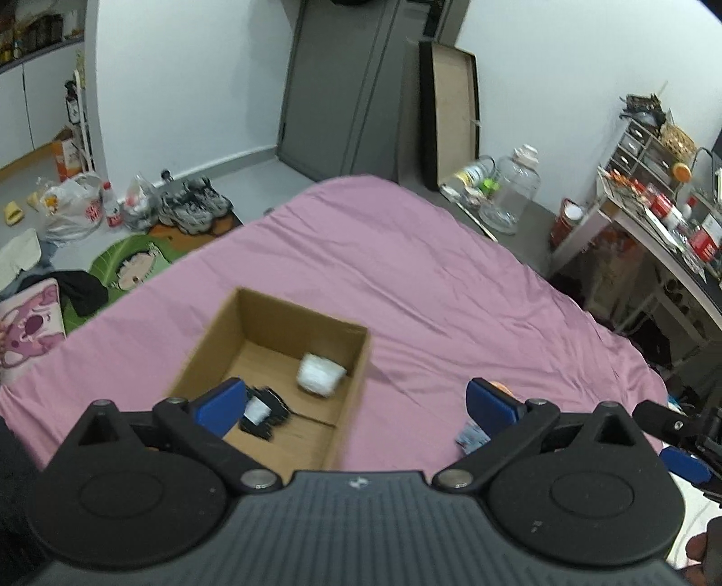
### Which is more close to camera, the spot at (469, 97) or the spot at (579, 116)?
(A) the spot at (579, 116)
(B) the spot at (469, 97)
A

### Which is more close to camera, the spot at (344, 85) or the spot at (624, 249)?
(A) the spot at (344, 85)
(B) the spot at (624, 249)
B

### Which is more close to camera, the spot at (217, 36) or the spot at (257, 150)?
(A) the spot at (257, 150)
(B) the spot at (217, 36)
B

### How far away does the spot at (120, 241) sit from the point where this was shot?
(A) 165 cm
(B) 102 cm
B

